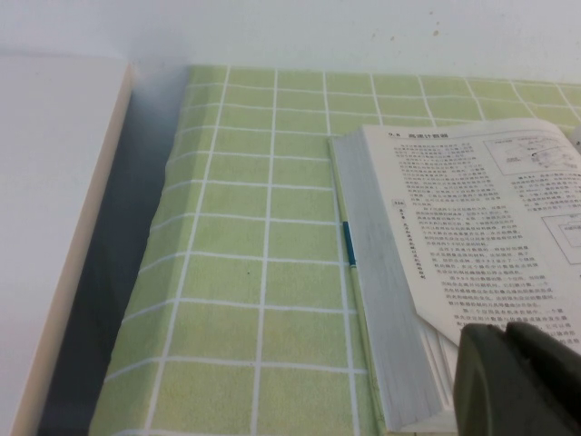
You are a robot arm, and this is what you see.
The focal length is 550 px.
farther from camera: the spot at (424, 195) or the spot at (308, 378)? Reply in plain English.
Seen from the camera, of the spot at (424, 195) and the spot at (308, 378) the further one is the spot at (424, 195).
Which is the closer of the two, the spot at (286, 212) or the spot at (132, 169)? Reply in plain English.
Of the spot at (286, 212) and the spot at (132, 169), nearest the camera position is the spot at (286, 212).
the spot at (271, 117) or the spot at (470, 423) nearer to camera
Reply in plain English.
Of the spot at (470, 423) and the spot at (271, 117), the one nearer the lens is the spot at (470, 423).
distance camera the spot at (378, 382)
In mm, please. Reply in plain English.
The image puts the spot at (378, 382) at a depth of 283 millimeters.
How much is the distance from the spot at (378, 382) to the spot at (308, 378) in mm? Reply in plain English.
The 3D distance between the spot at (378, 382) and the spot at (308, 378) comes to 36 millimeters.
